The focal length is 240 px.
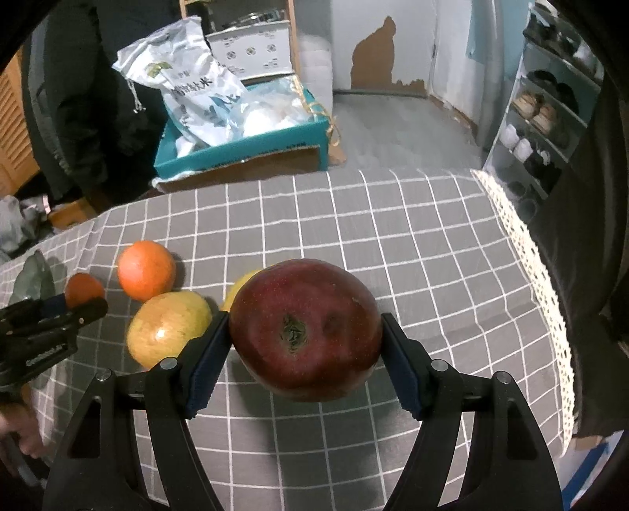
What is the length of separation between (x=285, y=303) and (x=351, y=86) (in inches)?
64.98

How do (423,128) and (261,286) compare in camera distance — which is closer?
(261,286)

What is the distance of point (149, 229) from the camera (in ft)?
0.879

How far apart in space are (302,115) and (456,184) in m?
0.308

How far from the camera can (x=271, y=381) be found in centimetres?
8.6

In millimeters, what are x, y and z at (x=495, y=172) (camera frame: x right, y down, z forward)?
(889, -381, 823)

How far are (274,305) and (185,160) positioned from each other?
0.413m

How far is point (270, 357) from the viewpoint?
86 mm

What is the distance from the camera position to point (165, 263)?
0.685 ft

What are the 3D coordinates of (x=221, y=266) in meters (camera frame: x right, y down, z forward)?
(-0.086, 0.013, 0.245)

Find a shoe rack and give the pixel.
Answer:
(550, 114)

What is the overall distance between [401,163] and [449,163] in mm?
252

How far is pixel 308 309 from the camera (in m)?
0.089

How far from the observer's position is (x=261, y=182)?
271 mm

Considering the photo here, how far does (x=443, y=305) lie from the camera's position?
204 mm

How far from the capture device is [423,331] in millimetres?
196

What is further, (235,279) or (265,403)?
(235,279)

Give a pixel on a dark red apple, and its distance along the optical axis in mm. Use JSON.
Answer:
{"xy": [307, 334], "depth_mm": 86}

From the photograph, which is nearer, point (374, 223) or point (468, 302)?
point (468, 302)
